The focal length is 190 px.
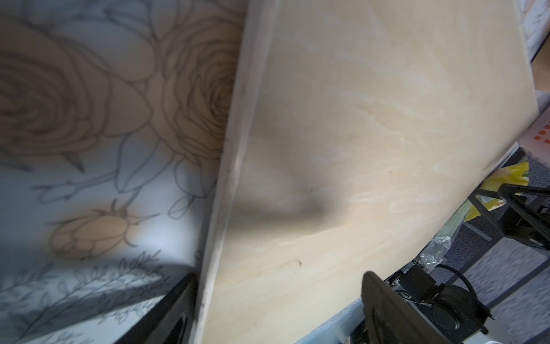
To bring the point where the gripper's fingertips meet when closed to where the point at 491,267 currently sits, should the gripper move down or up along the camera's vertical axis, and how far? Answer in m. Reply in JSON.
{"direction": "down", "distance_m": 0.218}

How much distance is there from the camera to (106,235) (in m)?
0.061

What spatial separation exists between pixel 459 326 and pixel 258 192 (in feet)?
1.709

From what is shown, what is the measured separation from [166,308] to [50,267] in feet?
0.125

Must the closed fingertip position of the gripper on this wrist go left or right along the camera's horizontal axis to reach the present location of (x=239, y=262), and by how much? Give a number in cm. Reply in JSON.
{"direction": "left", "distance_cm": 2.1}

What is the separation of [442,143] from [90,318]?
207mm

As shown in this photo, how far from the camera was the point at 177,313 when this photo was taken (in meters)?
0.083

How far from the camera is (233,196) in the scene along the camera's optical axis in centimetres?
7.6

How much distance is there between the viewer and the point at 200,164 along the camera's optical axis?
0.213 feet

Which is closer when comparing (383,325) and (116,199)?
(116,199)

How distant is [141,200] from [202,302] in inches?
2.43

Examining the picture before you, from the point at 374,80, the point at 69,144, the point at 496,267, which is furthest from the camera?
the point at 496,267

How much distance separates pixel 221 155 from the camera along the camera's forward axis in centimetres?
6.7

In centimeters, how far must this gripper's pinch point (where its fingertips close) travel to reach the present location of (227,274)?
2.8

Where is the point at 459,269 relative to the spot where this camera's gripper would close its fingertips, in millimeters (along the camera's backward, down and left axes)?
(-529, 250, -587)

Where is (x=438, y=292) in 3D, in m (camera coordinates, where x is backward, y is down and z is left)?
(-0.418, 0.248, -0.347)

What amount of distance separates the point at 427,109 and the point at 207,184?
0.106 meters

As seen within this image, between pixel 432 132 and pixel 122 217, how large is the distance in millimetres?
153

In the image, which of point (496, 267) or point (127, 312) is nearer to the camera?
point (127, 312)

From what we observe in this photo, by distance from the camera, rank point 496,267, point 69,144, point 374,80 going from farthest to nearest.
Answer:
point 496,267 > point 374,80 > point 69,144

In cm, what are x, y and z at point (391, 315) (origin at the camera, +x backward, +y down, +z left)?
(-6.9, 4.9, -4.1)

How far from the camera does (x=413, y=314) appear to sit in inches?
2.57

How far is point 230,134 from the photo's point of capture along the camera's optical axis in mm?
64

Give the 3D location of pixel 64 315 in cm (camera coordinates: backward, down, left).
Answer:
(-6.9, 4.8, 7.6)

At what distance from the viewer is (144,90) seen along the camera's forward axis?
47mm

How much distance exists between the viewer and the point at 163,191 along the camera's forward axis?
63 mm
